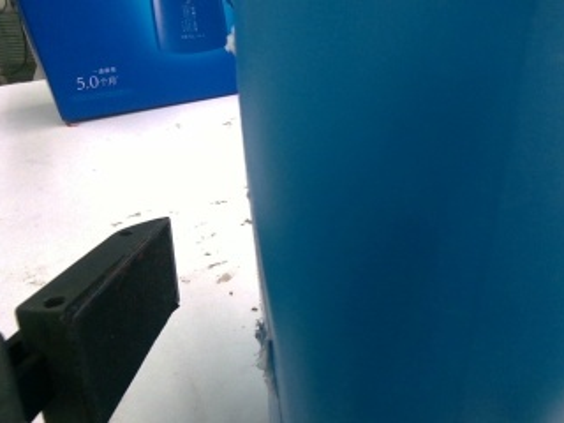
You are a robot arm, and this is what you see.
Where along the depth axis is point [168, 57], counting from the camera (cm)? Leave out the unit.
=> 35.8
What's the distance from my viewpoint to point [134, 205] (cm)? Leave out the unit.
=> 21.8
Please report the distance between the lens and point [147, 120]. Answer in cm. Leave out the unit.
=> 34.7
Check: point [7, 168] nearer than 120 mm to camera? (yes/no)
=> No
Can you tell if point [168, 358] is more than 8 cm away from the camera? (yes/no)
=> Yes
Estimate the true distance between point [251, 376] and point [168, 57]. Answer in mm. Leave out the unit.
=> 319
